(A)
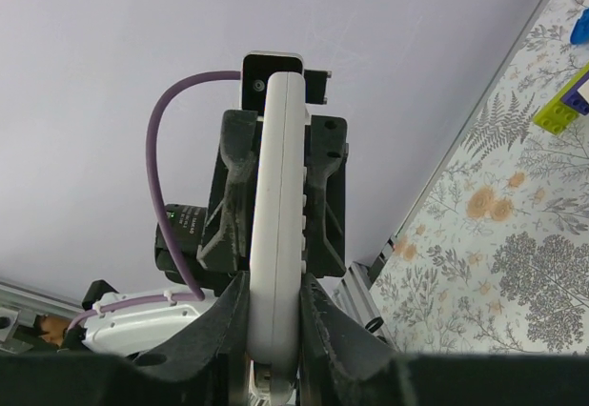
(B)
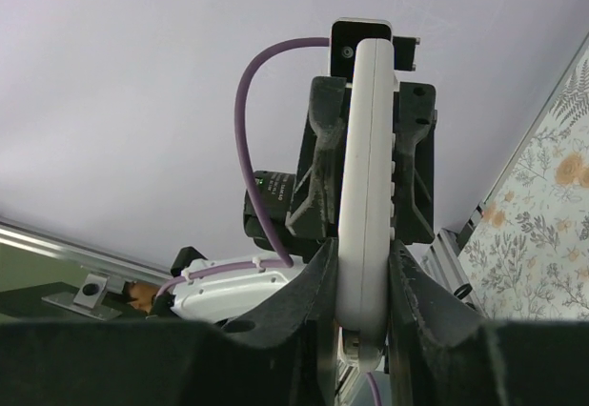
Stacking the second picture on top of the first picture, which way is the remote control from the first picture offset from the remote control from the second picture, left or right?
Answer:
left
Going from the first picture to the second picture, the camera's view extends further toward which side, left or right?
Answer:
left
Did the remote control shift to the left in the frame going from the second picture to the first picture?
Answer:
yes
